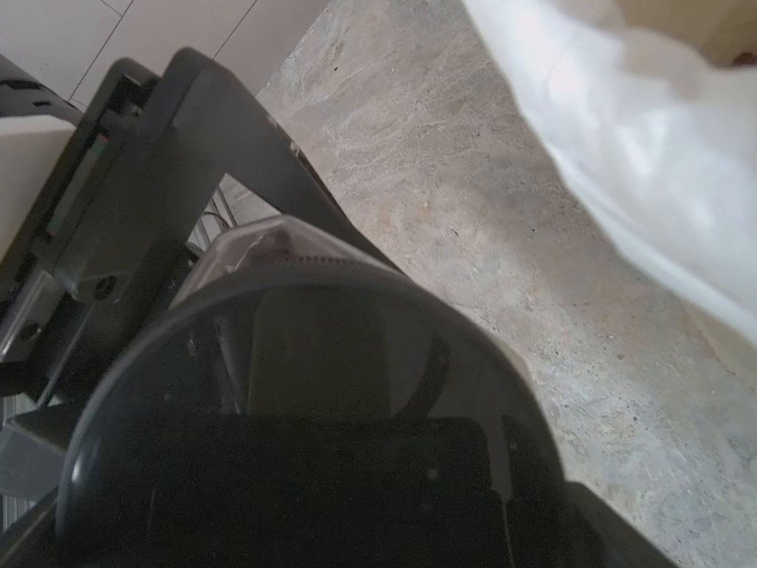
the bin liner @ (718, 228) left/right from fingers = right: 3.9 centimetres
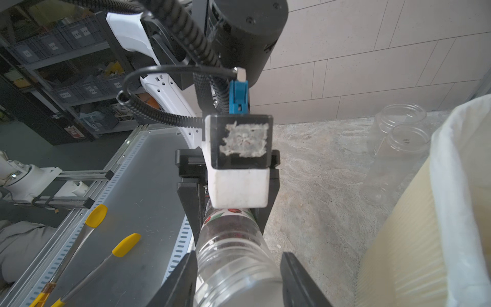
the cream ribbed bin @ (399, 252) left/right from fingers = right: 17.0 centimetres
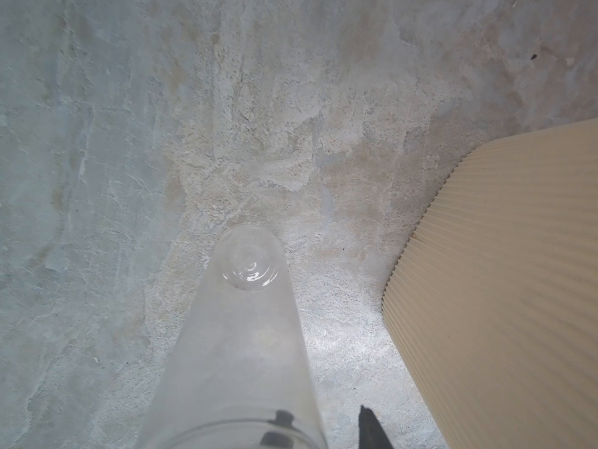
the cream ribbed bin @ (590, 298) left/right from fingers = right: 9.6 centimetres
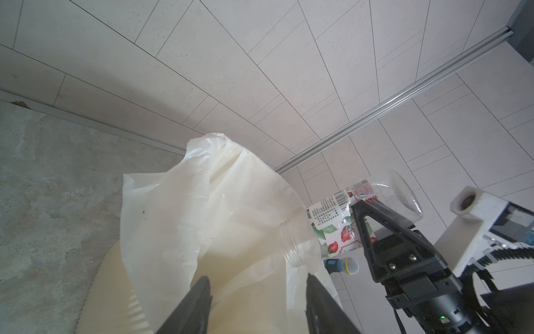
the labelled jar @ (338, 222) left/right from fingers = right: 10.9 centimetres
